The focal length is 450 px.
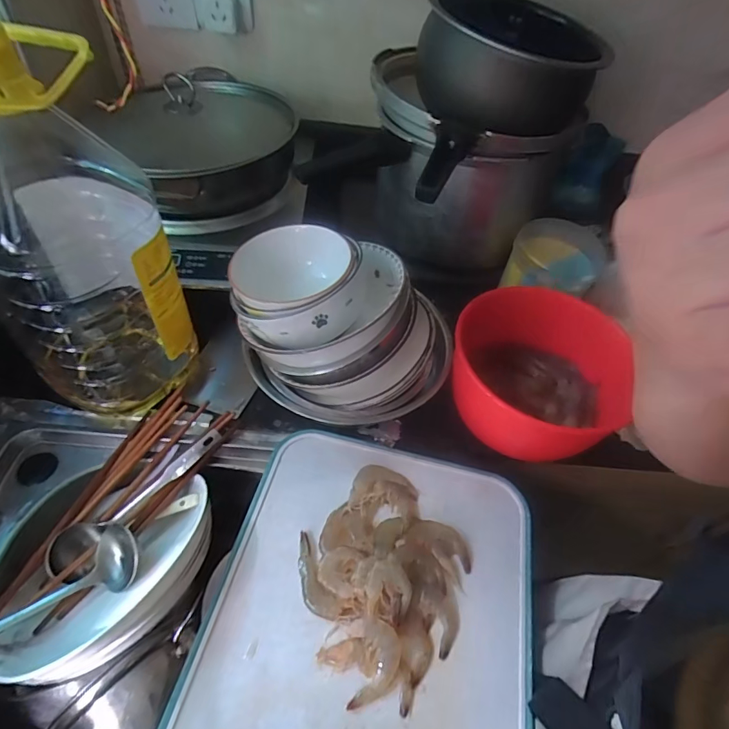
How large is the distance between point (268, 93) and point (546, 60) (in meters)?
0.410

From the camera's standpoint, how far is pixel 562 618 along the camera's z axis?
0.409 m

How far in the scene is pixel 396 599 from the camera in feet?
1.259

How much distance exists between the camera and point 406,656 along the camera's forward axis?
1.221ft

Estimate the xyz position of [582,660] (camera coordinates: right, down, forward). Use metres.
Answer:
(0.159, 0.215, 0.327)

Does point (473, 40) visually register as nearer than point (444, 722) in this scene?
No

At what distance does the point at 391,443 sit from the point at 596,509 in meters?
0.348

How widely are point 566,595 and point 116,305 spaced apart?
1.940 ft

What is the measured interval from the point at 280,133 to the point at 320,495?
18.56 inches

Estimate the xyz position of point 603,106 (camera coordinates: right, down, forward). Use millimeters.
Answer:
(429, -463, 807)

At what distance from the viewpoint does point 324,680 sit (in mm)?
361

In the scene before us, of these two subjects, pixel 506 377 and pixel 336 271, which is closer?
pixel 336 271

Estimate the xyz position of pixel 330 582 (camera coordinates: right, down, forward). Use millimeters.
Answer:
(-30, 193, 397)

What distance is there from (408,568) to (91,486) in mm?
330

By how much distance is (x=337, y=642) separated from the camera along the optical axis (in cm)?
37.5

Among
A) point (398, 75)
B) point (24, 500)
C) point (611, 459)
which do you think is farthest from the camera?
point (398, 75)

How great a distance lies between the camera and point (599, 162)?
81.0 cm

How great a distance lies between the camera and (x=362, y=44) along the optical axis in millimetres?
661

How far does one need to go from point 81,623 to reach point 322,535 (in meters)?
0.217

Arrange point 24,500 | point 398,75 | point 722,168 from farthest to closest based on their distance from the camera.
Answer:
point 398,75 > point 24,500 > point 722,168

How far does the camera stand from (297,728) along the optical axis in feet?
1.119

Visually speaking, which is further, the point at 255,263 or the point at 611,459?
the point at 611,459

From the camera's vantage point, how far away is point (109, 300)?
54.8cm
